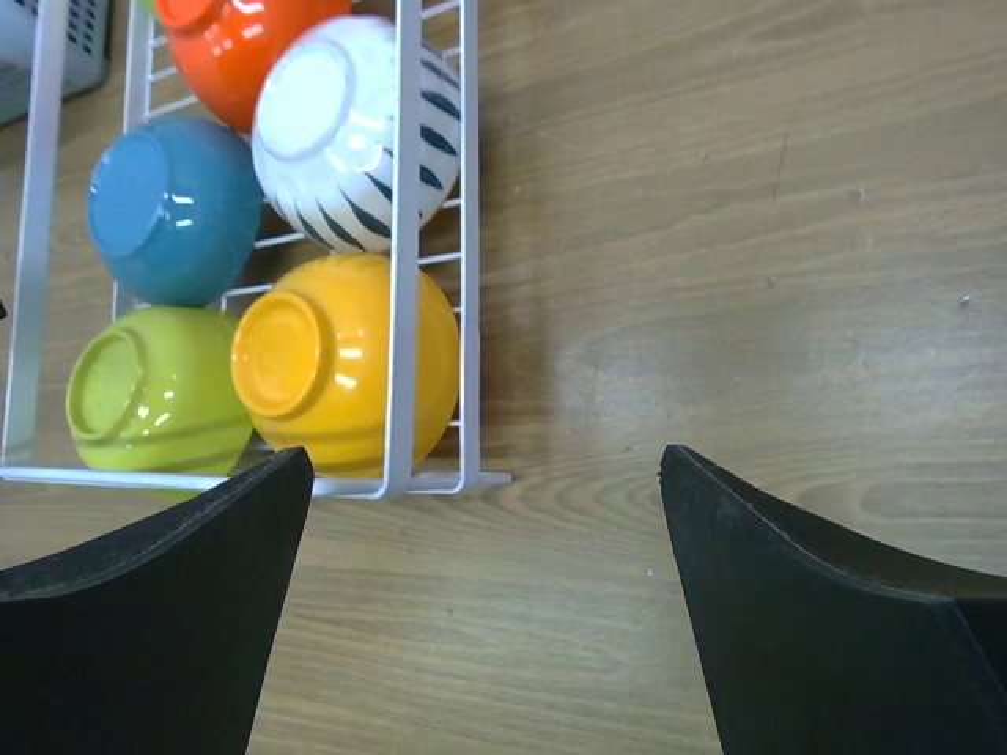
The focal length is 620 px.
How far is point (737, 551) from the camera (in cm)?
10.0
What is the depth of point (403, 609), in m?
0.336
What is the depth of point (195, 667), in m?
0.096
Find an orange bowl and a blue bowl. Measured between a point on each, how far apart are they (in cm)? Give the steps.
Orange bowl: at (225, 43), depth ≈ 30.9 cm
Blue bowl: at (173, 192), depth ≈ 32.3 cm
Offset across the image ≈ 7.9 cm
Depth offset = 32.3 − 30.9 = 1.4 cm
Distance = √(offset across the image² + depth offset²) = √(7.9² + 1.4²) = 8.0 cm
